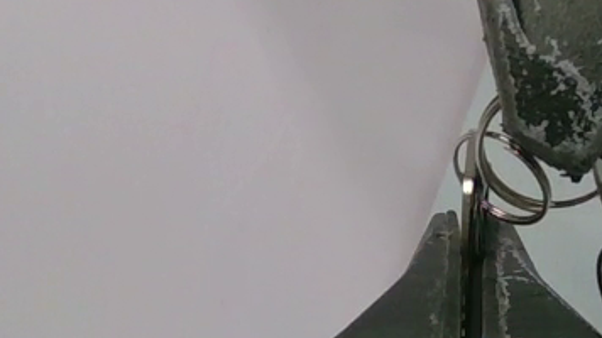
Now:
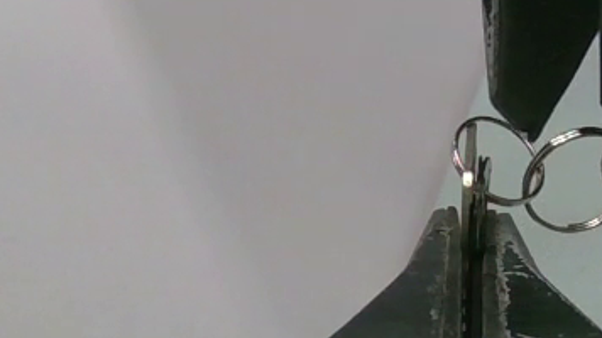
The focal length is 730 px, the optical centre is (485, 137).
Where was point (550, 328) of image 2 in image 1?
on the gripper
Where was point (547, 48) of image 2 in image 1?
moved
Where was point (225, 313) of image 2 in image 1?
[294, 135]
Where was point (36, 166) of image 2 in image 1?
out of view
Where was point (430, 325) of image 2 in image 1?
on the gripper
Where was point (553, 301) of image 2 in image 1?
on the gripper
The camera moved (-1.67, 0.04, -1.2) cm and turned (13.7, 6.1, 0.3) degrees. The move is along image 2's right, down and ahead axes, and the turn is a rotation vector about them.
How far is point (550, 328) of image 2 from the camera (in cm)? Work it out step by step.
Same point in image 1: it moves with the camera, so can't triangulate
Depth by eye ≈ 8.7 cm
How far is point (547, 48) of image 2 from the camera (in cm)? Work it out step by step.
Same point in image 1: it moved, so can't triangulate
Depth by eye ≈ 14.5 cm
